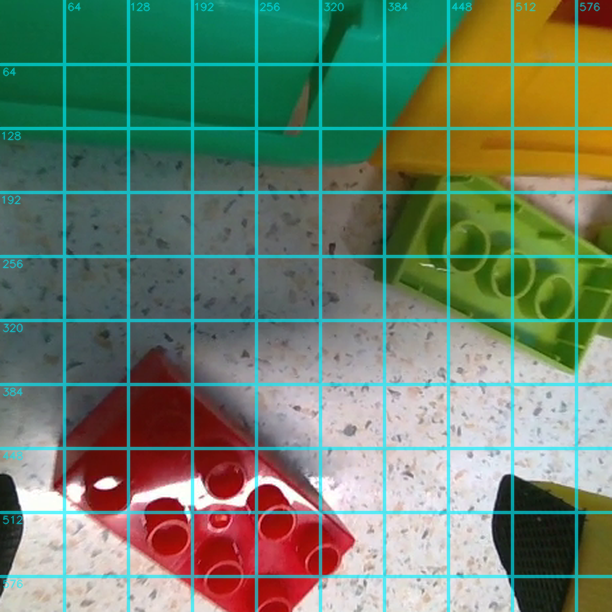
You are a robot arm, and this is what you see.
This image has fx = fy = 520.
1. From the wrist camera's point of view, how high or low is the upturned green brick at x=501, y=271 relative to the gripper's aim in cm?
up 2.4 cm
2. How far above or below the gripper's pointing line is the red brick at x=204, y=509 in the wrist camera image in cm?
down 1.3 cm
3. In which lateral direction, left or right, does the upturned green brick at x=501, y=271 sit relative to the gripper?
right
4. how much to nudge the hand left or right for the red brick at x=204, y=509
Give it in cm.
left 1.1 cm
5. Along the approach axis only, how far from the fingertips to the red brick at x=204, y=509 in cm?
roughly 1.1 cm
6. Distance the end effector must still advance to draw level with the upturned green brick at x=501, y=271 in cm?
roughly 5.5 cm
